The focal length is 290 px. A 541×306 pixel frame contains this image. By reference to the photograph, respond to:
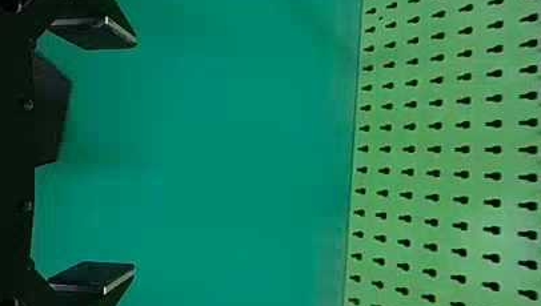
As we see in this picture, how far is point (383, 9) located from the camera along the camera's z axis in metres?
0.697

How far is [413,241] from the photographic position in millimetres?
591

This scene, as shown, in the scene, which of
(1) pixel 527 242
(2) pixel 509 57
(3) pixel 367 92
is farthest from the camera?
(3) pixel 367 92

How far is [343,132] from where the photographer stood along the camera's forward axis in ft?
2.147

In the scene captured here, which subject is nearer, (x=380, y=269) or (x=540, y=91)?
(x=540, y=91)

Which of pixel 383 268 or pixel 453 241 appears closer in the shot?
pixel 453 241

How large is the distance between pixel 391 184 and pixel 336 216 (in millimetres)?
141

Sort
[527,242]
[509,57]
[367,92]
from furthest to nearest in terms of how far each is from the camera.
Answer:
1. [367,92]
2. [509,57]
3. [527,242]

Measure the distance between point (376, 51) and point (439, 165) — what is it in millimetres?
309

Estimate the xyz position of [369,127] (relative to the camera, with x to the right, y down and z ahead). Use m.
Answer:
(0.238, -0.062, 0.687)

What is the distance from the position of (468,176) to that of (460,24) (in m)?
0.318

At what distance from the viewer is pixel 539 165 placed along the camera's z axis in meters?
0.490

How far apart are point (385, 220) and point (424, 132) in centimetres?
20.8

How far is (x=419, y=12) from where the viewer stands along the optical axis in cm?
64.5

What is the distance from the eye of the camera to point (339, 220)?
64.7 centimetres

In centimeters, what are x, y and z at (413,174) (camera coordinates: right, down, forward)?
(30.6, 4.7, 60.7)

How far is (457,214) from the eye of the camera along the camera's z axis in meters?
0.551

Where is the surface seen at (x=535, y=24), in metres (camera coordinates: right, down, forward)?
(0.488, -0.238, 0.520)

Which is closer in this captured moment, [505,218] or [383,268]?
[505,218]

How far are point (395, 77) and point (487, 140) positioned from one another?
9.07 inches

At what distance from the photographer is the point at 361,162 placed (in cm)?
68.0

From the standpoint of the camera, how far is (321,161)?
23.06 inches

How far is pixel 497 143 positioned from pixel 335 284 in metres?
0.438
